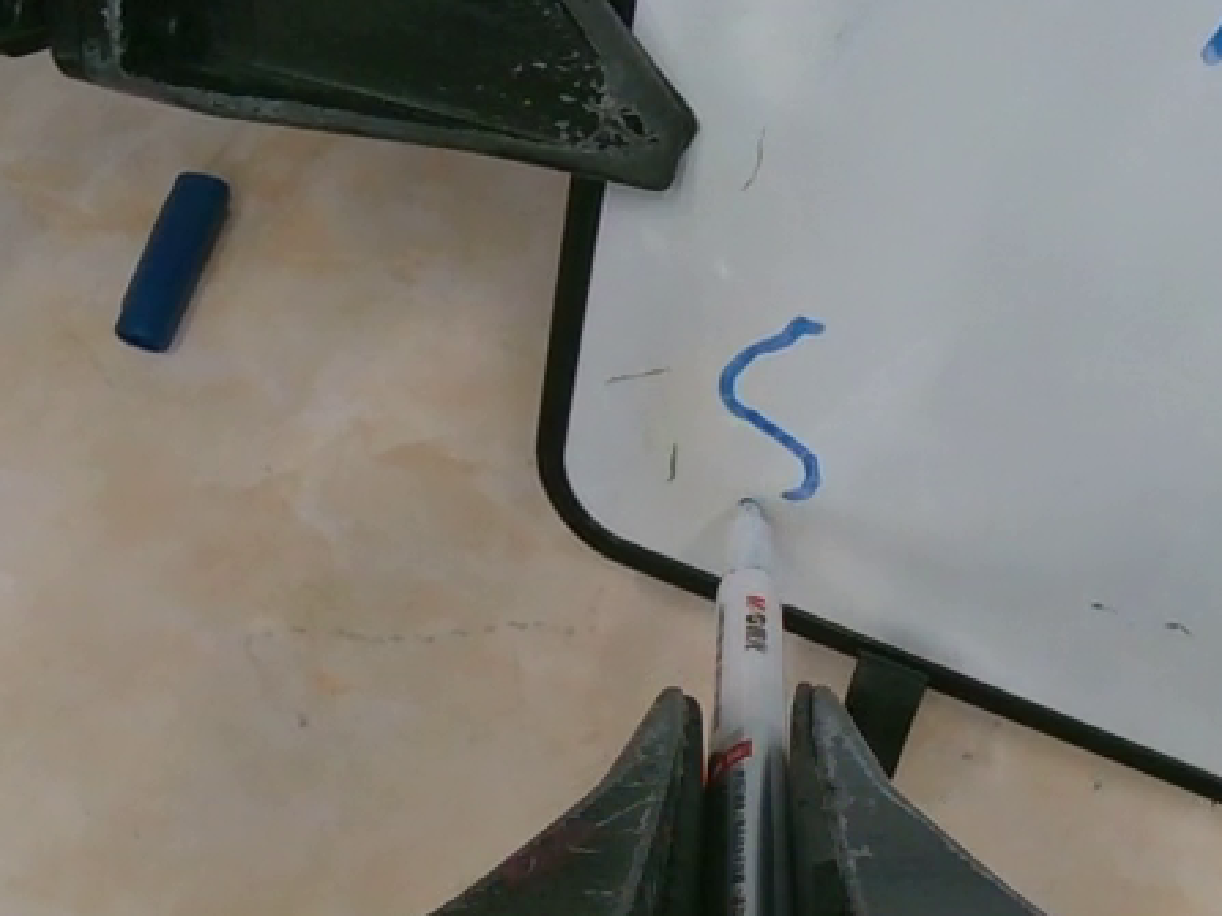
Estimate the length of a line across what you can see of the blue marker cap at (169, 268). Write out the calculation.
Actual size ≈ 4.2 cm
Edges: (136, 344), (210, 177)
Size in the image = √((210 - 136)² + (344 - 177)²) = 183 px
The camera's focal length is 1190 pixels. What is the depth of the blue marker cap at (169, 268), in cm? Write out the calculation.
Depth = focal length · actual size / size in the image = 1190 · 4.2 / 183 = 27.3 cm
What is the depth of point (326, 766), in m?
0.24
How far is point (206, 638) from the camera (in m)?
0.24
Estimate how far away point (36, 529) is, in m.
0.25
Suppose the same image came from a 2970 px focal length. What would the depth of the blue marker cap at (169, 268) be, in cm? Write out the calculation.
Depth = focal length · actual size / size in the image = 2970 · 4.2 / 183 = 68.2 cm
